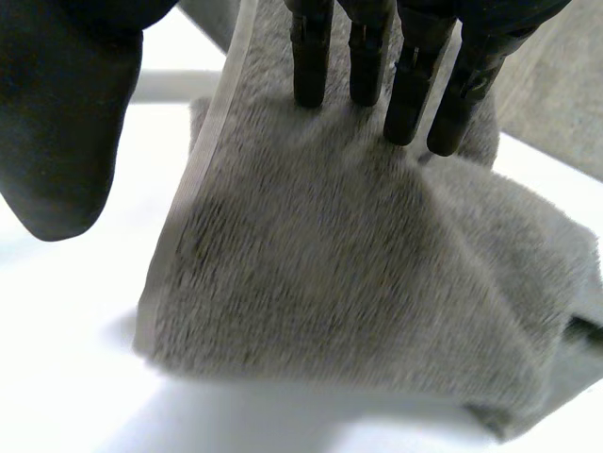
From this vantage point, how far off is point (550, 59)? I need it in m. Its depth is about 0.594 meters.
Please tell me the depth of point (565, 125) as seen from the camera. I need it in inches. It's roughly 23.8 inches from the lens.
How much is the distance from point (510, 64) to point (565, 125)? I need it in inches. Approximately 5.4 inches.
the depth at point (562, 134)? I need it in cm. The depth is 61.0 centimeters.
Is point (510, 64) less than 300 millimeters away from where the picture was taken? no
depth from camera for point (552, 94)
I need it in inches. 23.8 inches or so.
